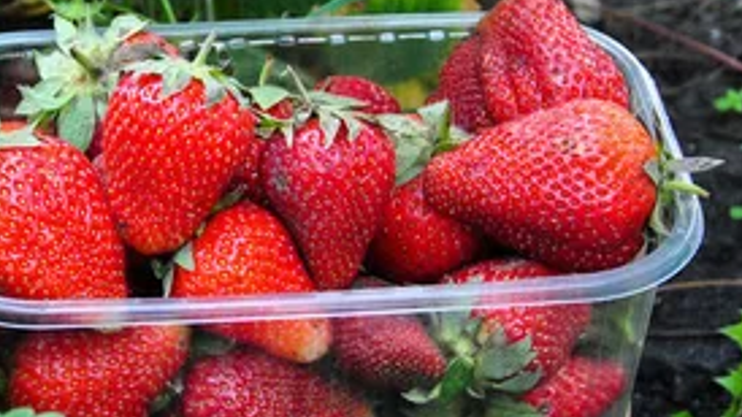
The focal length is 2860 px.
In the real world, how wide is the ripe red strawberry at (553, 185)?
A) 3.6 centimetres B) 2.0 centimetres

A)

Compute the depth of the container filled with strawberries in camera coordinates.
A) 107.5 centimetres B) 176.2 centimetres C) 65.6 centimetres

C)

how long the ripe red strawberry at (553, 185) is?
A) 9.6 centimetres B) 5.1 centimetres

B)

